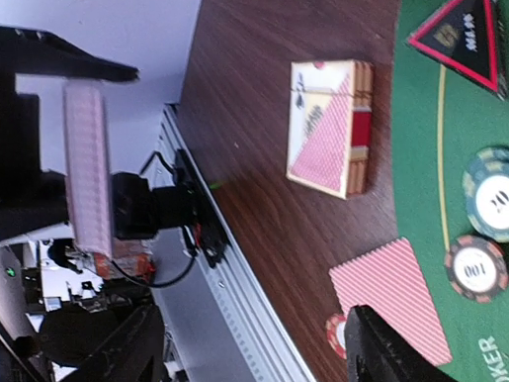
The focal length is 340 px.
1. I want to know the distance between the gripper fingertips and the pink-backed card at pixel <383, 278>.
Approximately 14.5 centimeters
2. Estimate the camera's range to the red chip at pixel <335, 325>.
Approximately 22.1 centimeters
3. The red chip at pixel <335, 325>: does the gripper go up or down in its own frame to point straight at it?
Down
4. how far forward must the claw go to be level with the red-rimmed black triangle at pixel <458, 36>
Approximately 9.1 centimeters
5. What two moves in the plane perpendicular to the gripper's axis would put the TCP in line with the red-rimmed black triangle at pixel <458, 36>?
Right: 10.5 centimeters, up: 8.2 centimeters
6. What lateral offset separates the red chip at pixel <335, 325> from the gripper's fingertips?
Right: 6.3 centimeters
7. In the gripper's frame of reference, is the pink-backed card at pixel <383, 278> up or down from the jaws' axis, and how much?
Down: 7.4 centimeters
